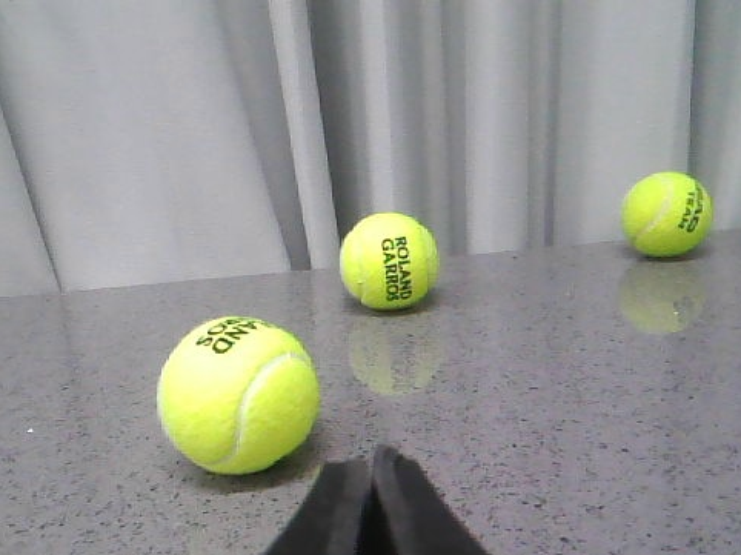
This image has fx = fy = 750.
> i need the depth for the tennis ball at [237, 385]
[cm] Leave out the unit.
30.2
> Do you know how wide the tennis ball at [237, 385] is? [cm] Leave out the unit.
6.8
